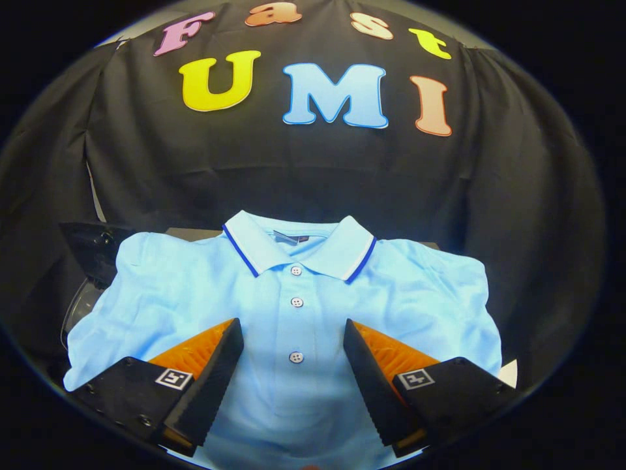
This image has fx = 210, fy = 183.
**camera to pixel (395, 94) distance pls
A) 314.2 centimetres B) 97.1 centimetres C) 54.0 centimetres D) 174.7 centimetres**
C)

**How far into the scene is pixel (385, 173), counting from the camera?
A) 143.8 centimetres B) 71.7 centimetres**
B)

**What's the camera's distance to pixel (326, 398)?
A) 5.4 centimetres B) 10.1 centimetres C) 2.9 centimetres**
B)

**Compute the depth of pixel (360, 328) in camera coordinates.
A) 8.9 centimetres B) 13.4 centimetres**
B)

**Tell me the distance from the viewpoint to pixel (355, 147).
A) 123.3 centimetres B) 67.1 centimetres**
B)

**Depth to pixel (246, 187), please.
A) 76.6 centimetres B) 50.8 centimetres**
A)

